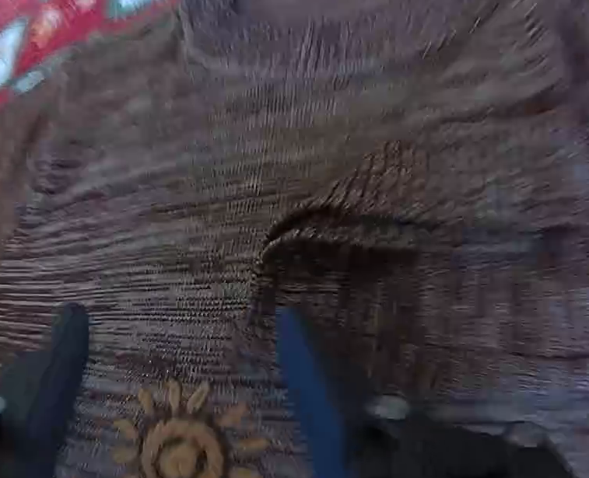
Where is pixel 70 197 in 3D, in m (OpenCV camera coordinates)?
(-0.107, -0.019, 0.211)

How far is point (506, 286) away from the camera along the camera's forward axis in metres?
0.120

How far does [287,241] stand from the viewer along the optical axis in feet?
0.510

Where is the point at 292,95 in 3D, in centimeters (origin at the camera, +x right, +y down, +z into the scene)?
(0.0, -5.5, 18.1)

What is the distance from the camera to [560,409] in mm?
103

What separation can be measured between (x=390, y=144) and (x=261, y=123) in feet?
0.182

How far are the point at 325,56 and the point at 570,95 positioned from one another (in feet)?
0.316

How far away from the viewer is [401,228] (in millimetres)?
139

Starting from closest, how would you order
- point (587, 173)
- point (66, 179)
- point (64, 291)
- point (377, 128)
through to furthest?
point (587, 173) < point (377, 128) < point (64, 291) < point (66, 179)

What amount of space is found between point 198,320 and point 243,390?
1.20 inches

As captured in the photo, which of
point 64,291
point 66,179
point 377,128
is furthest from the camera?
point 66,179

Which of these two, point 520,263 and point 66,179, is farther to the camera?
point 66,179

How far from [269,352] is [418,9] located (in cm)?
13.6

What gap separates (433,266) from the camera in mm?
131

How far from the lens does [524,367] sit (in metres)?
0.111

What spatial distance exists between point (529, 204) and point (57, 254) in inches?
7.45

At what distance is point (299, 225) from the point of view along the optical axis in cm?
15.5

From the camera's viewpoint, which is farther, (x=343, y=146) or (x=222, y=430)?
(x=343, y=146)

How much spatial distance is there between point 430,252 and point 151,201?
4.47 inches

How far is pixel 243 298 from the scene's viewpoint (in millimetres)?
154

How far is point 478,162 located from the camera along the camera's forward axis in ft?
0.447

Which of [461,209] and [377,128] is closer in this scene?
[461,209]

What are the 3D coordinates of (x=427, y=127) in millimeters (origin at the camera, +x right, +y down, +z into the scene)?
(44, -34, 148)
